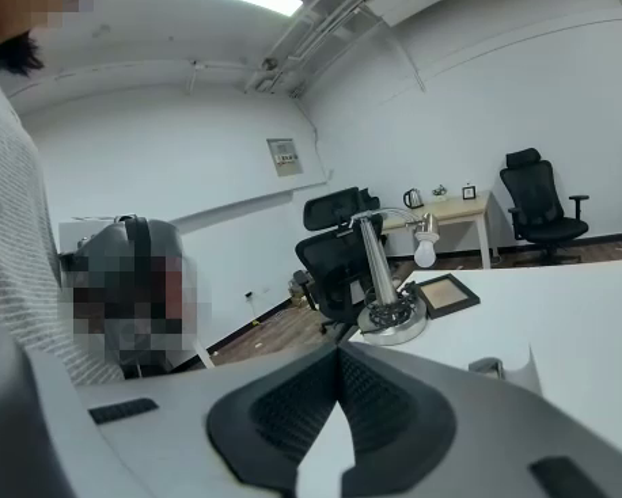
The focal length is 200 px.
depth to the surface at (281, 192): 2.61 meters
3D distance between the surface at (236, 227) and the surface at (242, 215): 0.16 meters
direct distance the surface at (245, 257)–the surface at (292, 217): 0.85 meters
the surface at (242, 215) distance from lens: 2.35 meters
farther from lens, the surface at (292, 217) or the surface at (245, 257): The surface at (292, 217)
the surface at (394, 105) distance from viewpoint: 1.91 meters
